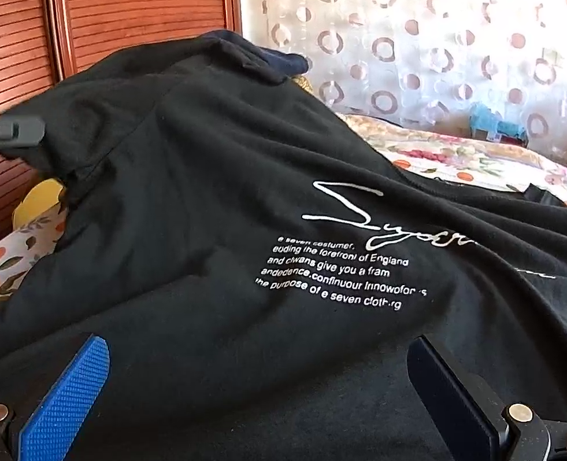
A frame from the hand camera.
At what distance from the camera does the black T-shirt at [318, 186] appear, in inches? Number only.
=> 13.6
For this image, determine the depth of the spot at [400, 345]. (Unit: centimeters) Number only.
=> 21.1
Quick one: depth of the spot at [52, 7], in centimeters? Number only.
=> 62.3
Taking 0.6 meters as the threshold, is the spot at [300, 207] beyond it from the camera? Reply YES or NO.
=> NO
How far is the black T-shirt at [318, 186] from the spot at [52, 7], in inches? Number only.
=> 32.5
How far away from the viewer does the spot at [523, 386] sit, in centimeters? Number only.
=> 18.2
